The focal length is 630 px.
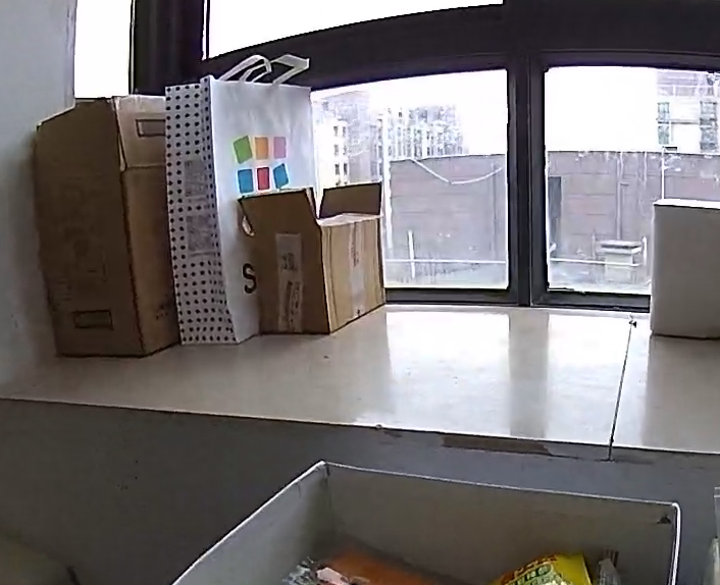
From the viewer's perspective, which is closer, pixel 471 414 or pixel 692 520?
pixel 692 520

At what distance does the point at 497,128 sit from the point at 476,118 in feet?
0.133

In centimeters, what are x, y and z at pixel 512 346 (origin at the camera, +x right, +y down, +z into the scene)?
(19.3, 6.7, 77.8)

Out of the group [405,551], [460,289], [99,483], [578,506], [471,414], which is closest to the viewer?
[578,506]

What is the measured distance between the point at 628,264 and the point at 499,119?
331mm

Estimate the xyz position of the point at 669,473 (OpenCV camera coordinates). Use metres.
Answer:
(0.244, 0.139, 0.438)

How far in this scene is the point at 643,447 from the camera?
17.69 inches

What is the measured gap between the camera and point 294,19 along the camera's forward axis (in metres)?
1.179

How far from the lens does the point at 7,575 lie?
795 mm

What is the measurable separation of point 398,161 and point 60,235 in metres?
0.597

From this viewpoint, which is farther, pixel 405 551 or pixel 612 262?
pixel 612 262

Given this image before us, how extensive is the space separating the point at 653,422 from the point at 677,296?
325 millimetres

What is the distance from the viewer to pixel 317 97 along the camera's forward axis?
116.5 centimetres

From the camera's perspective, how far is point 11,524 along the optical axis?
89.1cm

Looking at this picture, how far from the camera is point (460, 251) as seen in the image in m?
1.106

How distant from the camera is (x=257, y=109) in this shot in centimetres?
99.1

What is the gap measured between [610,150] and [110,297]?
822 millimetres

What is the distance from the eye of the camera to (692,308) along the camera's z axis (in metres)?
0.747

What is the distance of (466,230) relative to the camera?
1.094 metres

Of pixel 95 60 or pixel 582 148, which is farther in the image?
pixel 95 60

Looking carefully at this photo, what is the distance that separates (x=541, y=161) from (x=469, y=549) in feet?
2.374

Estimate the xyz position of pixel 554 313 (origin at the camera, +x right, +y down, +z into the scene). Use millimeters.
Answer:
(302, 29, 952)

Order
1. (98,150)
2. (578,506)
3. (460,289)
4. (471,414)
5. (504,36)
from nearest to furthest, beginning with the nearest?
1. (578,506)
2. (471,414)
3. (98,150)
4. (504,36)
5. (460,289)
